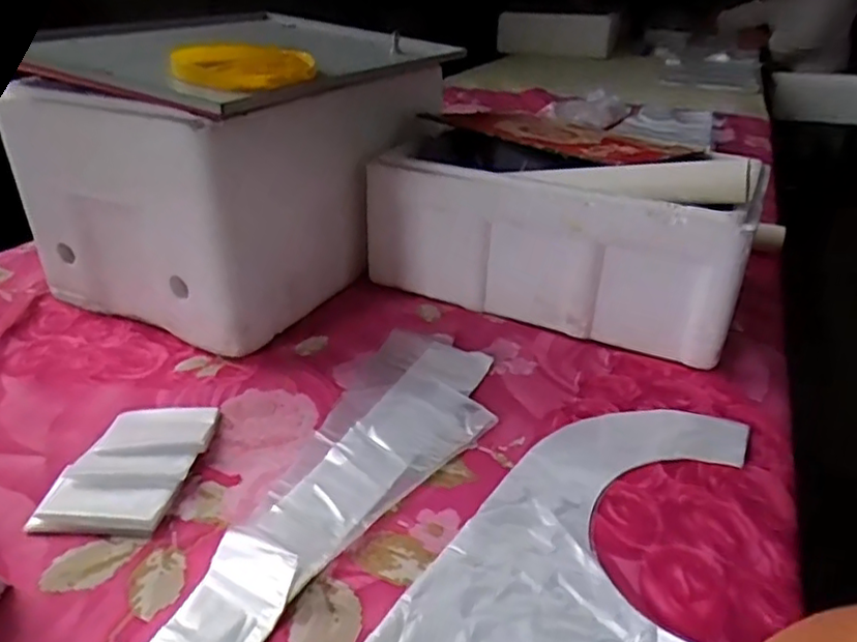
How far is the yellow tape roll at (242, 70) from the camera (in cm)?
60.2
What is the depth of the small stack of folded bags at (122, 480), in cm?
51.2
